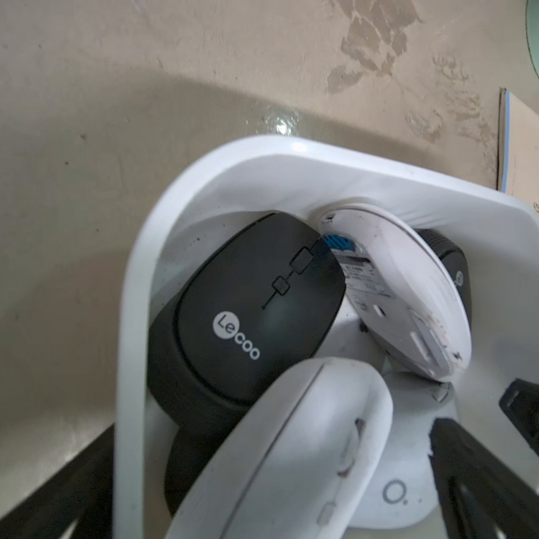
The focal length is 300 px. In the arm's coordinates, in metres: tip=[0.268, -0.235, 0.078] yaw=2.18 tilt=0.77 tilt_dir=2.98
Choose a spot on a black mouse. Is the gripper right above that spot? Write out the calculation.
Black mouse: pixel (248, 319)
Where the gripper would land: (222, 380)
Offset right in the picture ≈ -0.003 m
Offset up in the picture ≈ 0.032 m
Picture right, in the arm's axes = (cos(yaw), sin(yaw)) = (cos(2.18), sin(2.18)) = (-0.572, 0.820)
Picture up, in the arm's axes = (-sin(yaw), cos(yaw)) = (-0.820, -0.572)
Move = offset right * picture right + offset up * picture up = -0.003 * (-0.572, 0.820) + 0.032 * (-0.820, -0.572) = (-0.025, -0.021) m
Target = tip + move = (0.268, -0.235) + (-0.025, -0.021) = (0.243, -0.256) m
Length of the move = sqrt((-0.025)^2 + (-0.021)^2) = 0.033 m
Lined up (within 0.02 m)? 0.033 >= 0.02, so no
